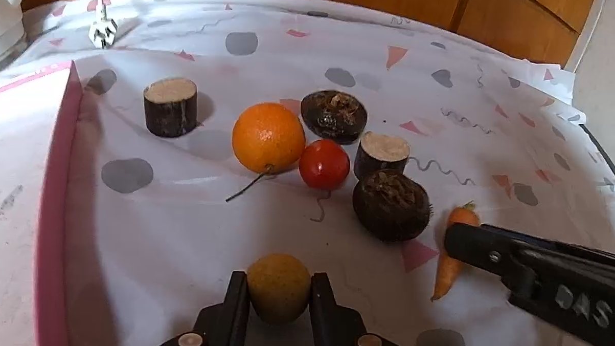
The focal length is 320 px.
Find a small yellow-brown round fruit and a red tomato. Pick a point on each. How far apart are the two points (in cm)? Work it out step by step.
Small yellow-brown round fruit: at (279, 295), depth: about 10.7 cm
Red tomato: at (324, 164), depth: about 16.9 cm
Difference across the image: about 5.8 cm
Depth difference = 16.9 - 10.7 = 6.2 cm
Distance = sqrt(difference across the image^2 + depth difference^2) = sqrt(5.8^2 + 6.2^2) = 8.5 cm
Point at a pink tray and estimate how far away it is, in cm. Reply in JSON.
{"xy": [61, 200], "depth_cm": 13.3}
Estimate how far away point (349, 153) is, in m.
0.21
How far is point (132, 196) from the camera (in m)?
0.15
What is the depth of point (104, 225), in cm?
13.8
